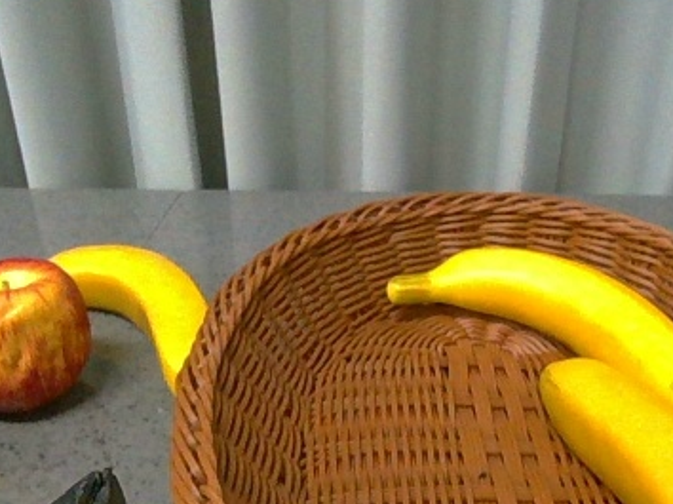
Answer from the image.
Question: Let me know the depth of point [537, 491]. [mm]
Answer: 302 mm

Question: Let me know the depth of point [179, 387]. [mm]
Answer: 285 mm

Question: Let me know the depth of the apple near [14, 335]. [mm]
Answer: 347 mm

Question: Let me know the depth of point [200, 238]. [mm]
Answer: 559 mm

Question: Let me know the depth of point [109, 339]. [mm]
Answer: 432 mm

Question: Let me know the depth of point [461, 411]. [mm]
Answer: 351 mm

